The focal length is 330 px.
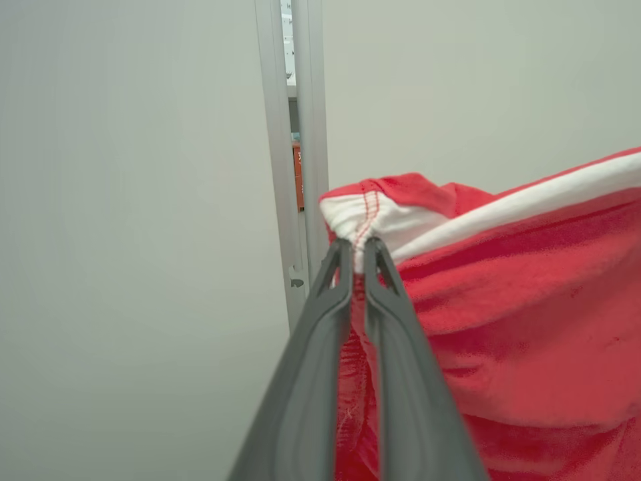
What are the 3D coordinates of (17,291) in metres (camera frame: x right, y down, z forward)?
(-0.352, 0.060, 0.399)

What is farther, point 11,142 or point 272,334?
point 272,334

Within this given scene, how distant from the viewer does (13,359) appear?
0.42 m

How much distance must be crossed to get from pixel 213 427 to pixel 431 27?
2.228 feet

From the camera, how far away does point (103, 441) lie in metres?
0.49

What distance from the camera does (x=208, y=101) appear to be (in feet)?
1.31

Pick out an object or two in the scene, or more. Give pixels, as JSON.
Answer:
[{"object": "garment", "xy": [554, 301]}]

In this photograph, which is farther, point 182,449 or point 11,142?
point 182,449

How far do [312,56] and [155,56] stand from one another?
17.9cm

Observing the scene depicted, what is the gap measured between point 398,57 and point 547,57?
0.823ft

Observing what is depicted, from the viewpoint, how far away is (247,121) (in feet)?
1.38

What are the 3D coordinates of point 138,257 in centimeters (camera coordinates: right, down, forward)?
(-22.7, 2.1, 43.1)

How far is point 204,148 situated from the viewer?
1.368ft

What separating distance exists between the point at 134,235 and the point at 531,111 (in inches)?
23.71

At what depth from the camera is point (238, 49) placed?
0.38m

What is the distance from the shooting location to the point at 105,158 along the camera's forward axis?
1.267 ft

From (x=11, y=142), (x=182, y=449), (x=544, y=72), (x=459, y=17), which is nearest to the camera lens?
(x=11, y=142)

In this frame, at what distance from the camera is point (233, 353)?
0.52 metres
